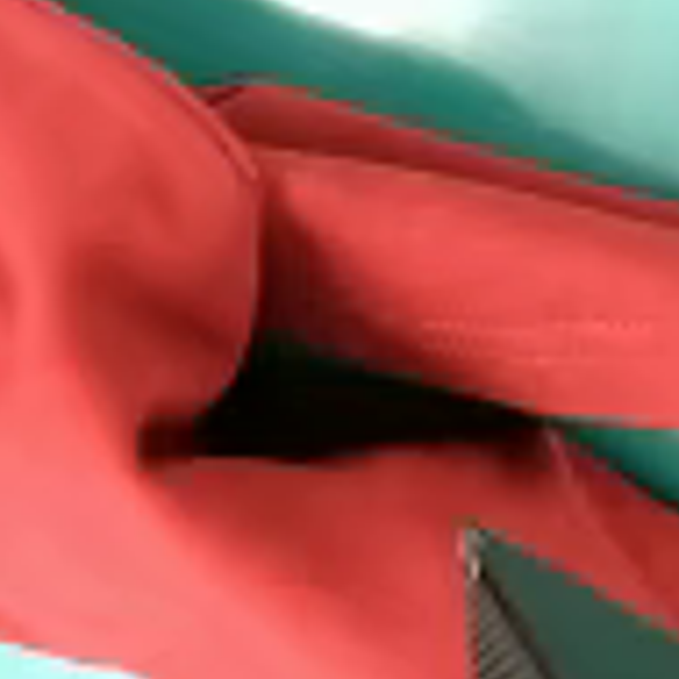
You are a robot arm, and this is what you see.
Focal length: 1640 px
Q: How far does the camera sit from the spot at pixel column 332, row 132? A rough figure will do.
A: I'd say 31 centimeters.
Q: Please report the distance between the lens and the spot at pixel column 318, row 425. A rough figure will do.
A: About 32 centimeters.
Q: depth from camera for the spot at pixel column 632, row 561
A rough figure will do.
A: The spot at pixel column 632, row 561 sits about 31 centimeters away.
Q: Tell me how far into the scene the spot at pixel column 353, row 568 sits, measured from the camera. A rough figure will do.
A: Close to 28 centimeters.
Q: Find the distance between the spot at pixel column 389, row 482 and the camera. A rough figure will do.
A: Looks like 29 centimeters.
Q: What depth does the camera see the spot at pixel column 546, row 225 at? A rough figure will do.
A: Depth: 30 centimeters.
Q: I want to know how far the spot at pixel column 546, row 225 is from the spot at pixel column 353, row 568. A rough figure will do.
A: About 7 centimeters, straight-line.
